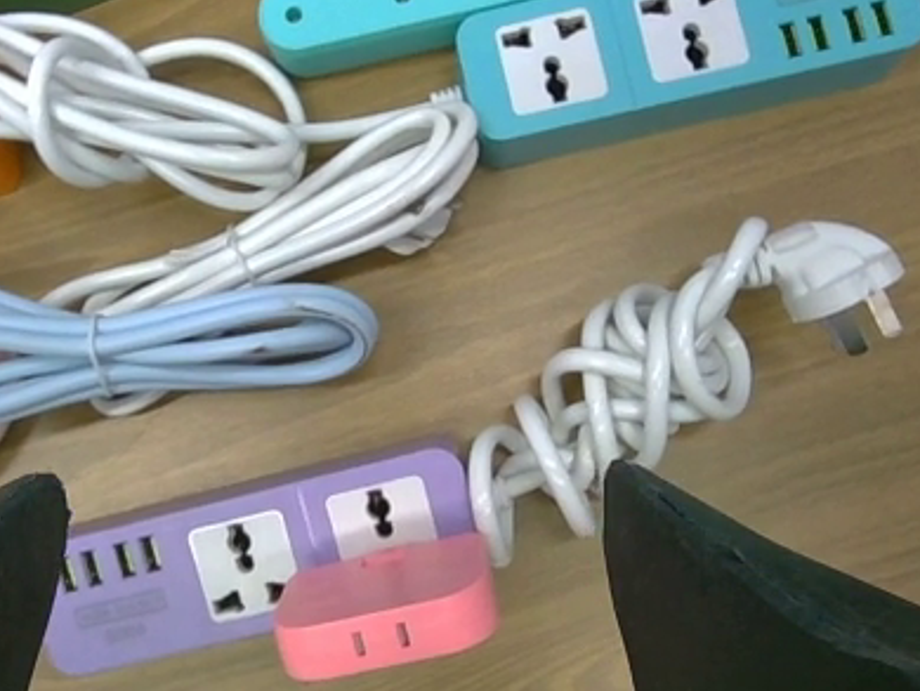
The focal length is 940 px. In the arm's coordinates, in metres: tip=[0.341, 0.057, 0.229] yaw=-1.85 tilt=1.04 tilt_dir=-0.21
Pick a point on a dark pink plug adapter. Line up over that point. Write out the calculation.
Dark pink plug adapter: at (409, 602)
Where the gripper would land: (410, 506)
Gap right in the image ≈ 0.004 m
Gap up in the image ≈ -0.027 m
Image right, in the arm's axes = (cos(yaw), sin(yaw)) = (cos(-1.85), sin(-1.85)) = (-0.276, -0.961)
Image up, in the arm's axes = (-sin(yaw), cos(yaw)) = (0.961, -0.276)
Move = gap right × image right + gap up × image up = 0.004 × (-0.276, -0.961) + (-0.027) × (0.961, -0.276) = (-0.027, 0.004) m
Goal = tip + move = (0.341, 0.057) + (-0.027, 0.004) = (0.314, 0.061) m
Length of the move = √((-0.027)² + 0.004²) = 0.027 m
Lined up before the move (within 0.02 m)? 0.027 ≥ 0.02, so no
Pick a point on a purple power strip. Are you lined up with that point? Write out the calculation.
Purple power strip: at (166, 578)
Where the gripper would land: (410, 506)
Gap right in the image ≈ -0.086 m
Gap up in the image ≈ -0.024 m
Image right, in the arm's axes = (cos(yaw), sin(yaw)) = (cos(-1.85), sin(-1.85)) = (-0.276, -0.961)
Image up, in the arm's axes = (-sin(yaw), cos(yaw)) = (0.961, -0.276)
Move = gap right × image right + gap up × image up = -0.086 × (-0.276, -0.961) + (-0.024) × (0.961, -0.276) = (0.001, 0.089) m
Goal = tip + move = (0.341, 0.057) + (0.001, 0.089) = (0.342, 0.146) m
Length of the move = √(0.001² + 0.089²) = 0.089 m
Lined up (within 0.02 m)? 0.089 ≥ 0.02, so no
